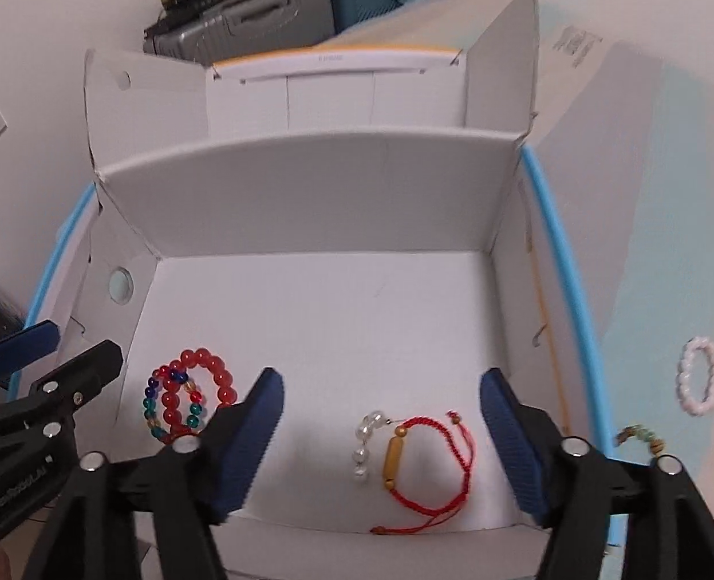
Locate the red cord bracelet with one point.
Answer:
[434,464]

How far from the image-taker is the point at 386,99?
0.38m

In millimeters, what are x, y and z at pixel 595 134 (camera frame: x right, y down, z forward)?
(347, -232, 397)

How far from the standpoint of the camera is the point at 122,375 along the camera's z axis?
10.11 inches

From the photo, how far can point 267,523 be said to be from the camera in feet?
0.63

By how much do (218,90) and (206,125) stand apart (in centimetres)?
4.9

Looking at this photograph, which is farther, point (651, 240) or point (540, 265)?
point (651, 240)

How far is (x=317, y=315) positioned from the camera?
10.70 inches

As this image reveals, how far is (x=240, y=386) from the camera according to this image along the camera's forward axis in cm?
24.8

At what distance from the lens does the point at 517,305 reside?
0.21 metres

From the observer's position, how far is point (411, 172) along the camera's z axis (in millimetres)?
221

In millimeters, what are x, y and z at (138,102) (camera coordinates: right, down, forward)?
(-219, -180, 261)

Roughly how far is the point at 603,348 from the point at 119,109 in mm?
466

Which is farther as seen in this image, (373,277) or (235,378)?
(373,277)

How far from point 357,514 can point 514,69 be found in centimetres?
32.2

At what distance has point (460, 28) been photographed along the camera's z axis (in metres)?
0.62

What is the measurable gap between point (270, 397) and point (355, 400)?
14.3 cm
